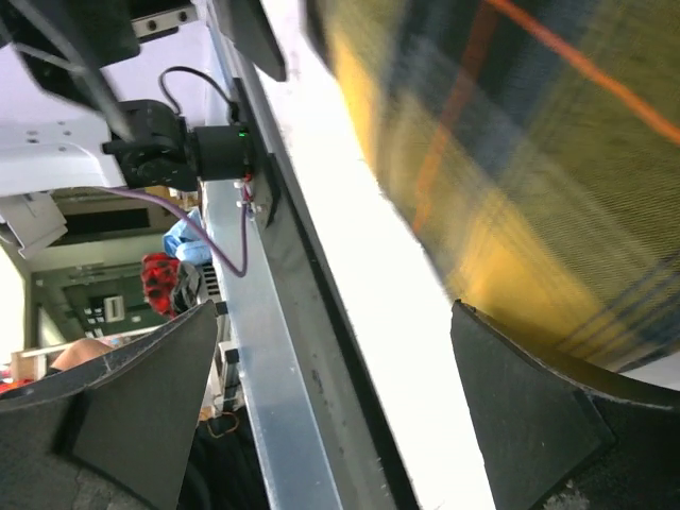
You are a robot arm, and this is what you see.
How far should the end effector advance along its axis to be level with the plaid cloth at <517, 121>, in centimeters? 2.0 centimeters
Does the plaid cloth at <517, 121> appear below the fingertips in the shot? No
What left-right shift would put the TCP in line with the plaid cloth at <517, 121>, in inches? Right by 2.0 inches
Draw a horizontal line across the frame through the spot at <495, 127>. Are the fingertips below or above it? Below
